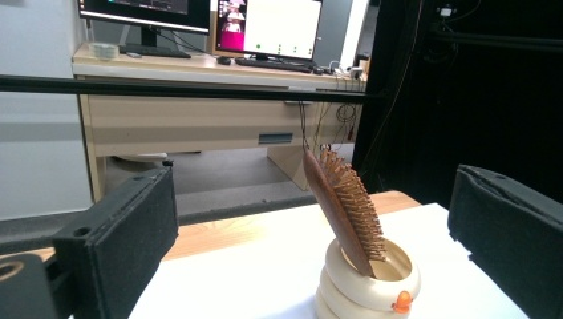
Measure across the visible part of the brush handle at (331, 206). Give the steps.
True size ≈ 13.0 cm
Opposite edges: (304, 154), (367, 275)
Apparent size = √((367 − 304)² + (275 − 154)²) = 136 px
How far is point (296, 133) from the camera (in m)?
1.69
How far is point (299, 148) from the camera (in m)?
1.85
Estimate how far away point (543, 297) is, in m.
0.06
